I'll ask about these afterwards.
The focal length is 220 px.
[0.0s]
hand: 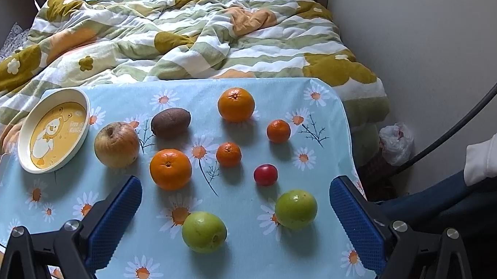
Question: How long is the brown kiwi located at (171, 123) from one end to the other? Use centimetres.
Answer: Approx. 6.7cm

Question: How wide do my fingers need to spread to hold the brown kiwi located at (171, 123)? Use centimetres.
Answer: Approx. 4.5cm

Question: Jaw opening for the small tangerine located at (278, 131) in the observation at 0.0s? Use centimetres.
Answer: Approx. 3.8cm

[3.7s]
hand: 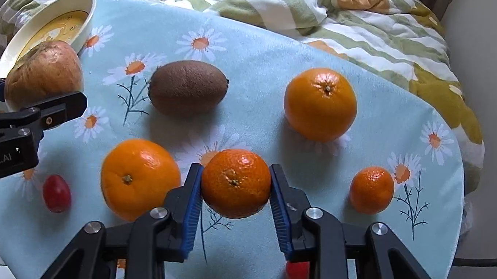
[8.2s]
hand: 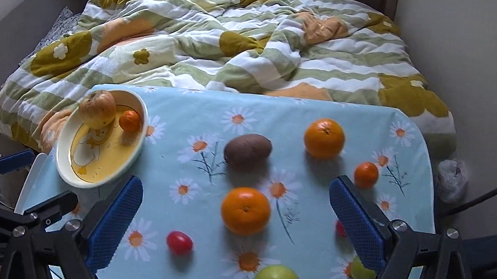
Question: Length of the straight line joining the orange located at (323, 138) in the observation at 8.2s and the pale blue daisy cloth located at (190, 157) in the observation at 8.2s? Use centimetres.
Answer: Approx. 19.3cm

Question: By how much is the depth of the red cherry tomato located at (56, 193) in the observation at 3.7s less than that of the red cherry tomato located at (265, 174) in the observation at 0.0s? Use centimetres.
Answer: 16.2cm

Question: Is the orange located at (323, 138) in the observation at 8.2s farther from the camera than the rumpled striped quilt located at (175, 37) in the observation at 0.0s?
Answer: No

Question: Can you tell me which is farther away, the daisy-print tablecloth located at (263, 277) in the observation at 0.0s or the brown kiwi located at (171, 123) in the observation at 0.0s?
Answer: The brown kiwi

